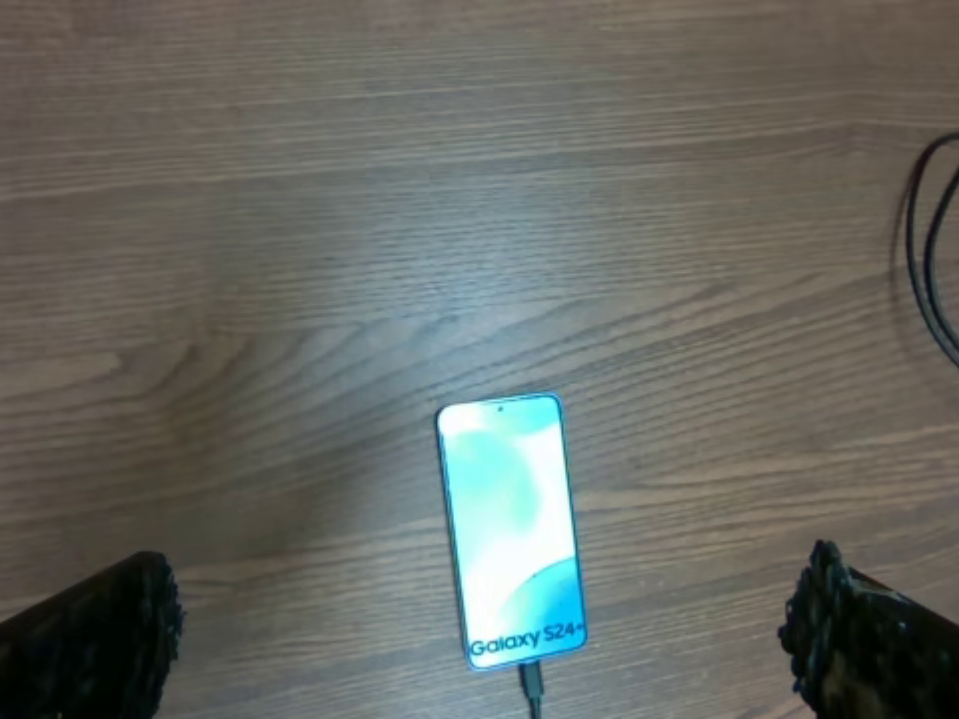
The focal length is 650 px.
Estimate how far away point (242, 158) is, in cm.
37.0
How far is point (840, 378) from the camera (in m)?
0.450
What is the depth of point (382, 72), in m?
0.389
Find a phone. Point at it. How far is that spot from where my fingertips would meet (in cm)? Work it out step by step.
Where the fingertips would meet: at (488, 590), depth ≈ 9.5 cm
Phone: at (504, 466), depth ≈ 39.0 cm
Forward = object depth - fingertip depth = 39.0 - 9.5 = 29.5 cm
Right of the fingertips ≈ 0.7 cm
Down from the fingertips ≈ 2.9 cm
Straight-line distance = √(forward² + right² + down²) = √(29.5² + 0.7² + 2.9²) = 29.7 cm
